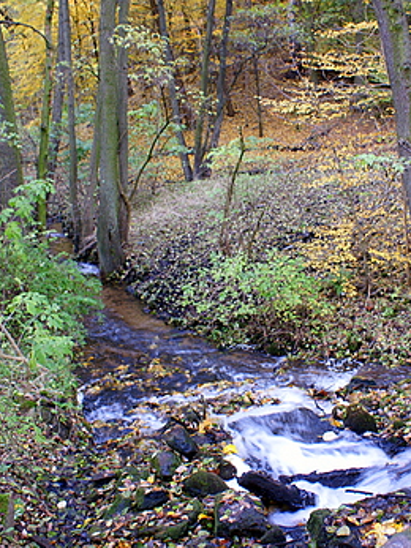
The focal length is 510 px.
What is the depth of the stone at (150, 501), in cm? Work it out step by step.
Endpoints: (134, 505), (169, 493)
Actual span: about 31.3 cm
Span in the image = sqrt((169 - 134)^2 + (505 - 493)^2) = 37 px
Depth = focal length * actual span / span in the image = 510 * 31.3 / 37 = 431.4 cm
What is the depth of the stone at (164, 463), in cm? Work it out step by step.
Endpoints: (151, 463), (181, 463)
Actual span: about 28.4 cm
Span in the image = 181 - 151 = 30 px
Depth = focal length * actual span / span in the image = 510 * 28.4 / 30 = 482.8 cm
